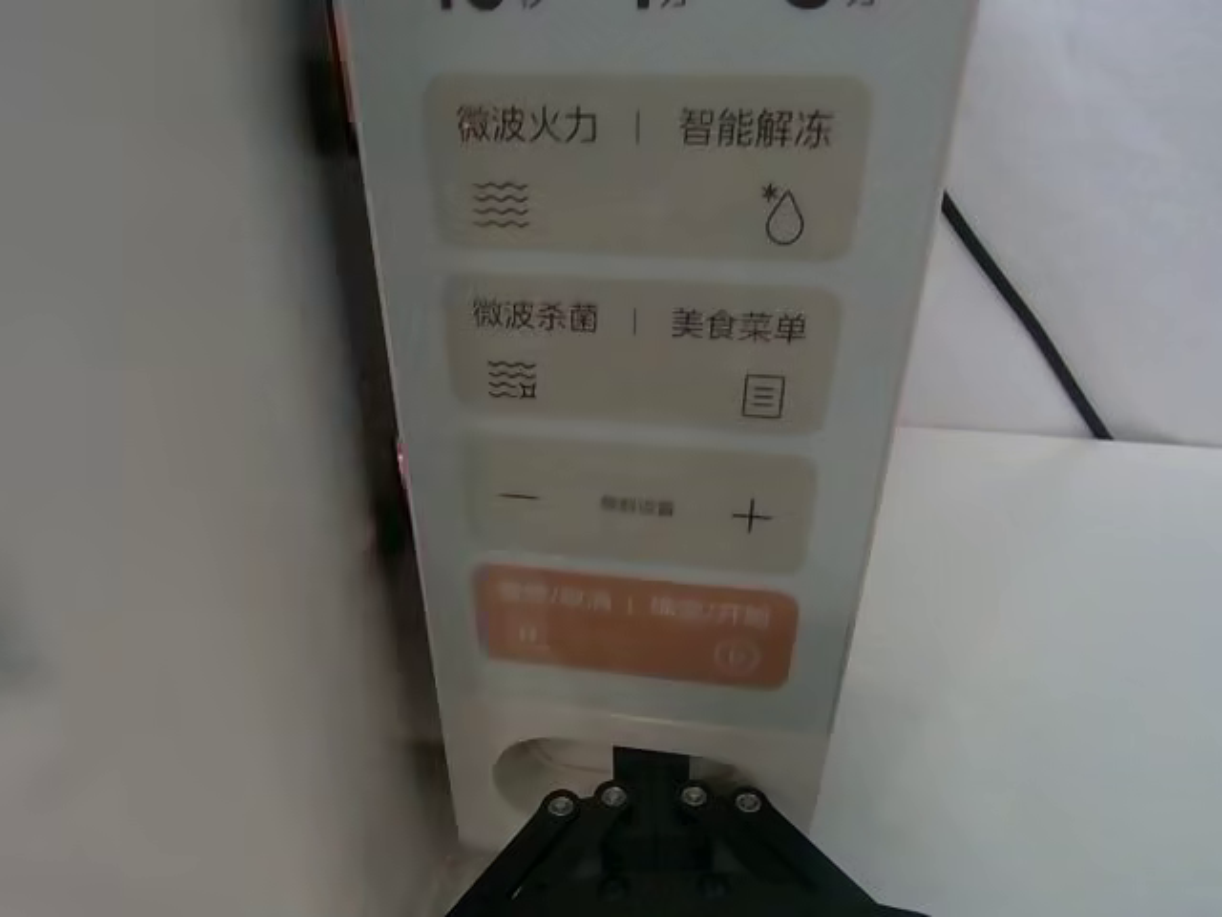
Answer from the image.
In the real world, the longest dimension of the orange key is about 2 in.
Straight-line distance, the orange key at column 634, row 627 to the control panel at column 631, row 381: 2 in.
